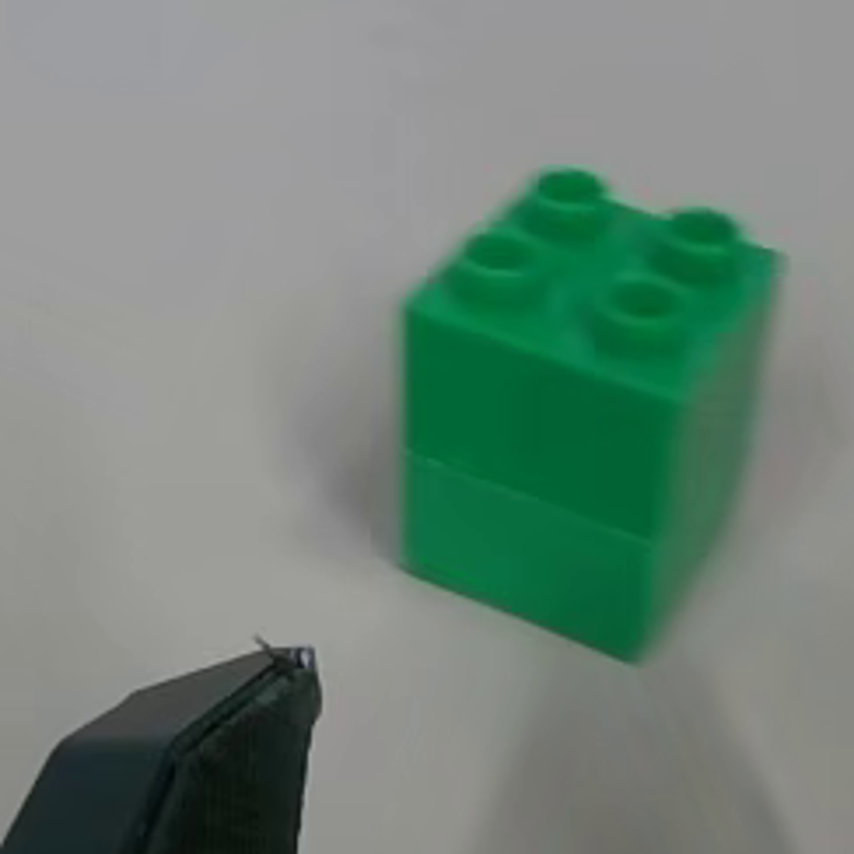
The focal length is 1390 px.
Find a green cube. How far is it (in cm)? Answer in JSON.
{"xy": [589, 404], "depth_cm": 13.7}
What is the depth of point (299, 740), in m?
0.097
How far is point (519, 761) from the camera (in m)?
0.149
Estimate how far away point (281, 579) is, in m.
0.166
